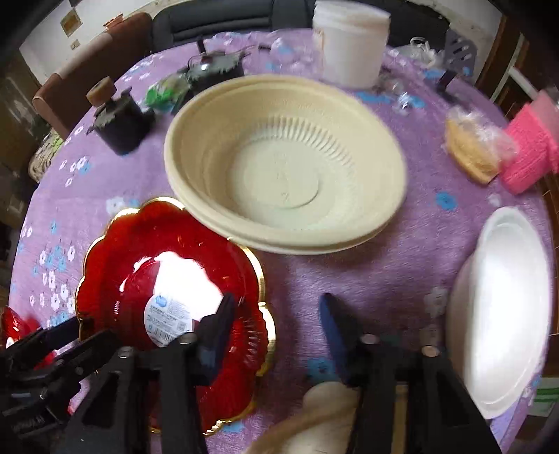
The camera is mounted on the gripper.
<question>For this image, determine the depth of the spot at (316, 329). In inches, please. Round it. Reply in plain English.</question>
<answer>The spot at (316, 329) has a depth from the camera of 5 in.</answer>
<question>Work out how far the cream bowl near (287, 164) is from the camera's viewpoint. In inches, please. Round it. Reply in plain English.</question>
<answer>Looking through the camera, the cream bowl near (287, 164) is about 6 in away.</answer>
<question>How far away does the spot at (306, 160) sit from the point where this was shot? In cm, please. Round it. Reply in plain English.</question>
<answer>Looking through the camera, the spot at (306, 160) is about 16 cm away.</answer>
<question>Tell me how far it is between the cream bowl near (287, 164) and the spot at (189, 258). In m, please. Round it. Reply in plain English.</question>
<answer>Taking depth into account, the cream bowl near (287, 164) and the spot at (189, 258) are 0.10 m apart.</answer>
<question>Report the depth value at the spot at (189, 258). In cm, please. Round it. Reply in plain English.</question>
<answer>The range from the camera to the spot at (189, 258) is 15 cm.</answer>
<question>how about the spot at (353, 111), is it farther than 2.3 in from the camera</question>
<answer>yes</answer>
